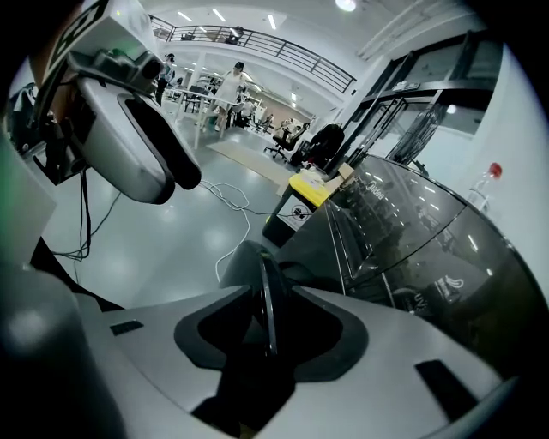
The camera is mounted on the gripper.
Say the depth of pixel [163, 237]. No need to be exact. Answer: About 0.67 m
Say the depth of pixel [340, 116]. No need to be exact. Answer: About 2.69 m
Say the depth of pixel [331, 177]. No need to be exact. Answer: About 2.40 m
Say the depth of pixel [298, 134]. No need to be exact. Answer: About 2.72 m
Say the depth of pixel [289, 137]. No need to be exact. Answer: About 2.91 m
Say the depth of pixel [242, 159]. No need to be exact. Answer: About 1.99 m
